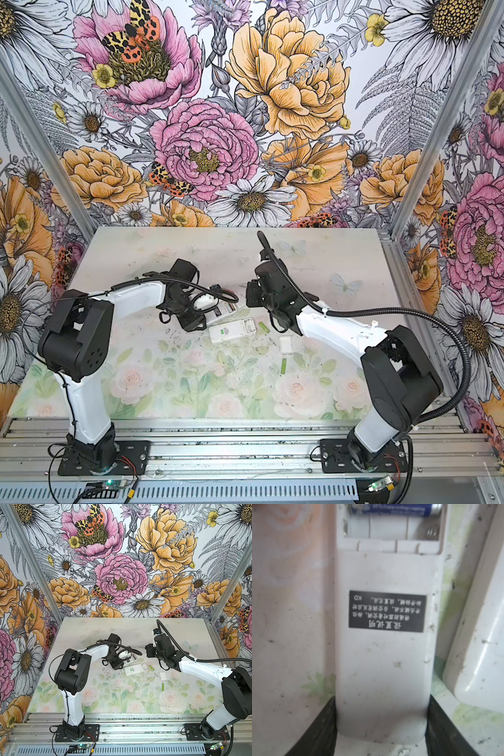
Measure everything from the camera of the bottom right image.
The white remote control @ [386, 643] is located 46 millimeters from the end effector's fingertips.
